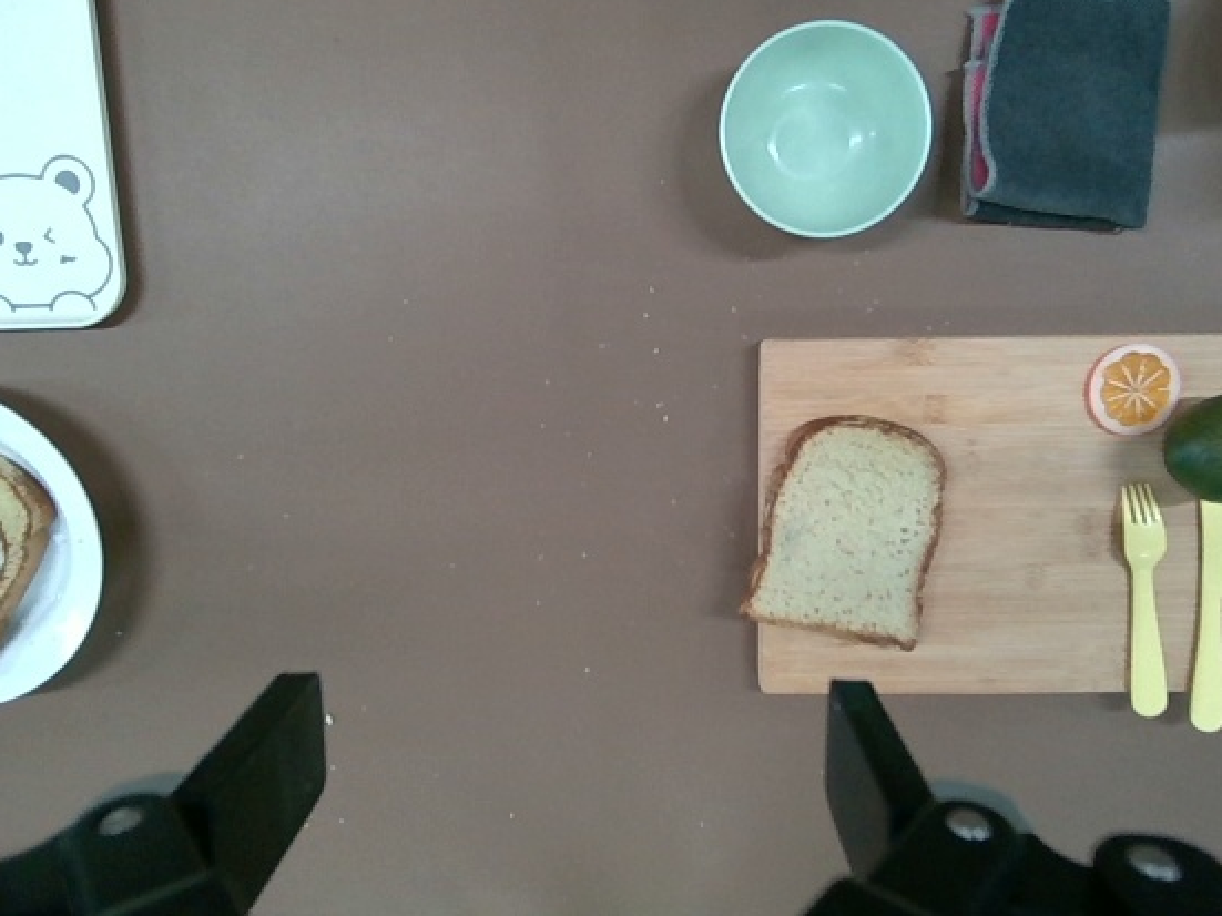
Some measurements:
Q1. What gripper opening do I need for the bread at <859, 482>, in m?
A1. 0.110

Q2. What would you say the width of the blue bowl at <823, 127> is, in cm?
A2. 11.8

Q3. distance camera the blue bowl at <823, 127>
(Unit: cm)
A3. 52.0

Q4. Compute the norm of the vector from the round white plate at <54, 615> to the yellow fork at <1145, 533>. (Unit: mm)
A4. 722

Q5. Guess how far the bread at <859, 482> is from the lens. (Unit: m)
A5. 0.534

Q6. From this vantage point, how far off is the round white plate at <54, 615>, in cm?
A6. 57.8

